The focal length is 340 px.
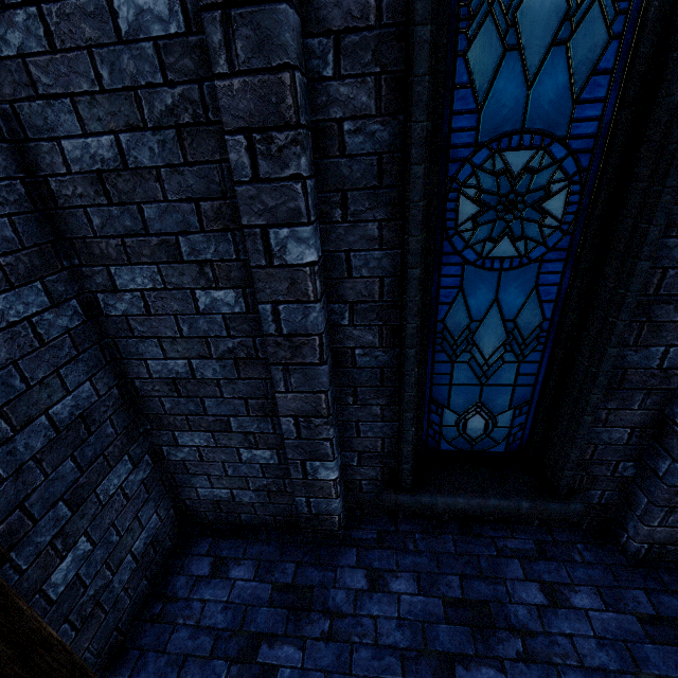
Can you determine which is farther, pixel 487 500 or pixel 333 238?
pixel 487 500

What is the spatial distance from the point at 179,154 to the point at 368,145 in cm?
108

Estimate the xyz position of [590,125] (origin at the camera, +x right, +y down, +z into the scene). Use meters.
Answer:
(1.50, -1.27, 2.02)

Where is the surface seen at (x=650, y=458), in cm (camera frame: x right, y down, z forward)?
(254, 97, 276)

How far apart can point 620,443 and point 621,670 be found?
1595 millimetres

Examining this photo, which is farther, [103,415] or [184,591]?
[184,591]

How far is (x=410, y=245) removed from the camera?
2117mm

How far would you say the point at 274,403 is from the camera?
274 centimetres

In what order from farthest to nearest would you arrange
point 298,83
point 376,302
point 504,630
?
1. point 504,630
2. point 376,302
3. point 298,83

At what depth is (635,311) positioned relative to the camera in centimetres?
228

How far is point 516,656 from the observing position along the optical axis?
100 inches

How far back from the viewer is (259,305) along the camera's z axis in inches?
89.0

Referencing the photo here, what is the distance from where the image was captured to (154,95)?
1811 millimetres

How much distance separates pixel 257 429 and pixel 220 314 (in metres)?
1.08

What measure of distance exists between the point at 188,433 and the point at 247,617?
163 cm

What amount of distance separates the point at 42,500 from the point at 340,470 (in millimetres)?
2166

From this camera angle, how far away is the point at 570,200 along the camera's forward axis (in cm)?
222

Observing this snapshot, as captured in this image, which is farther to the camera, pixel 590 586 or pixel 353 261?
pixel 590 586

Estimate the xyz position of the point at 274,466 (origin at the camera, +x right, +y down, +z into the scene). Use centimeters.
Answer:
(-59, 117, 310)

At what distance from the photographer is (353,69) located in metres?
1.83

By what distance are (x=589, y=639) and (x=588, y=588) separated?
0.40 m

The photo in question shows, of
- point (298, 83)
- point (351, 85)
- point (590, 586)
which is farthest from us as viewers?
point (590, 586)

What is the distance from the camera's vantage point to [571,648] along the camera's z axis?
2.57 m
